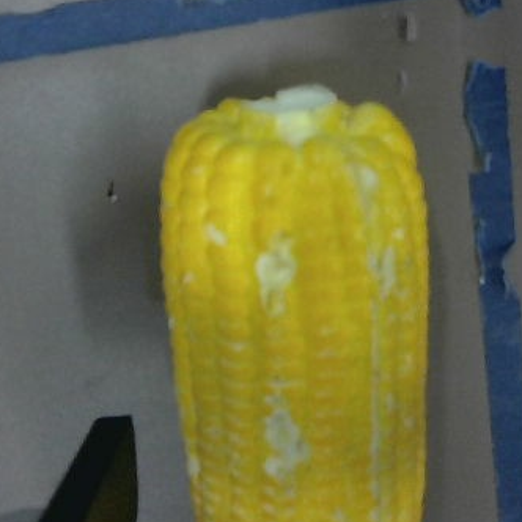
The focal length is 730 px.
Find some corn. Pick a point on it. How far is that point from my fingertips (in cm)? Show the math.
Where the fingertips would meet: pixel (351, 431), depth ≈ 16.0 cm
Corn: pixel (296, 214), depth ≈ 11.7 cm
Forward = object depth - fingertip depth = 11.7 - 16.0 = -4.3 cm
Right of the fingertips ≈ -1.2 cm
Down from the fingertips ≈ -5.0 cm
Distance = √(forward² + right² + down²) = √((-4.3)² + (-1.2)² + (-5.0)²) = 6.7 cm
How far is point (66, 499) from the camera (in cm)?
11.2
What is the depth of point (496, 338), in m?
0.18
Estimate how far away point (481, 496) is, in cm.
19.2
